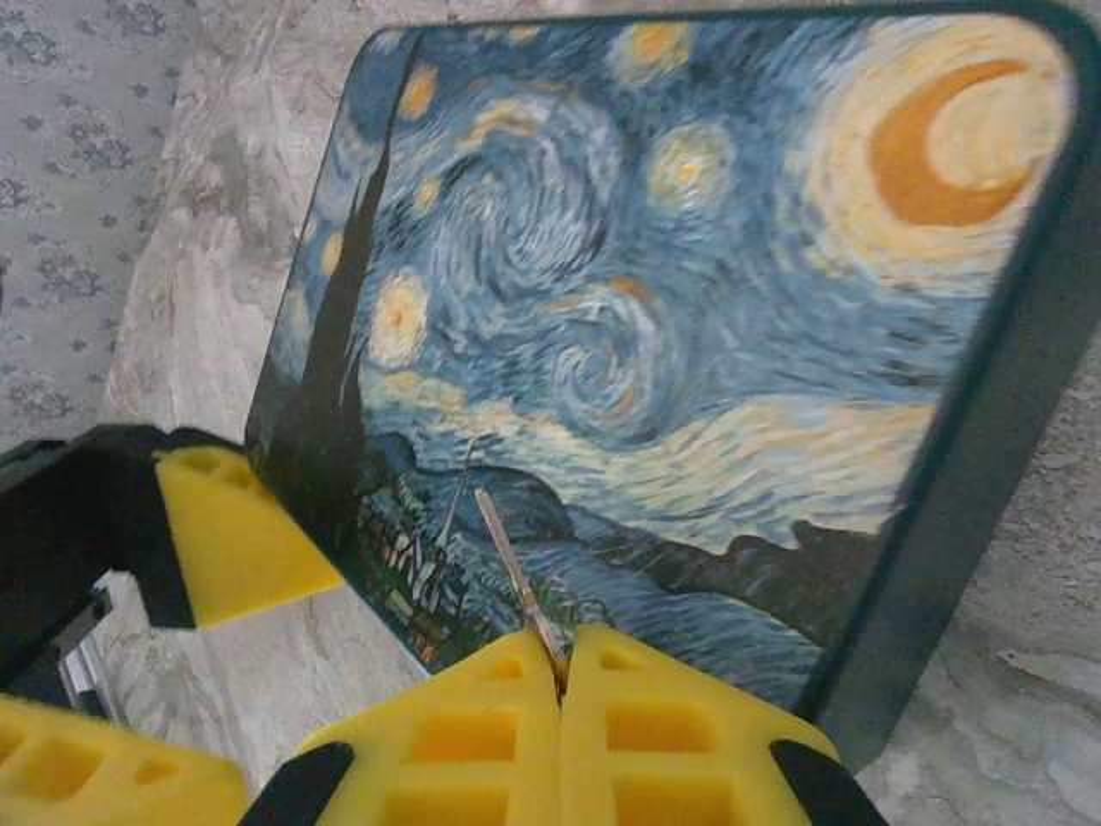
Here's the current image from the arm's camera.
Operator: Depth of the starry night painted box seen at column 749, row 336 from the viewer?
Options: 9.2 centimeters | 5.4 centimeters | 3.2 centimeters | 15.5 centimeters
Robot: 9.2 centimeters
